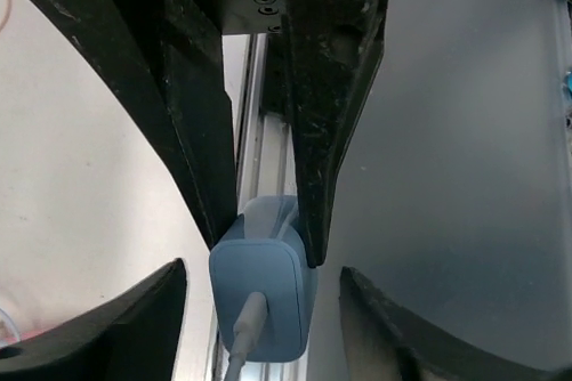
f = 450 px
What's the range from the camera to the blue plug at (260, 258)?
~12.7 centimeters
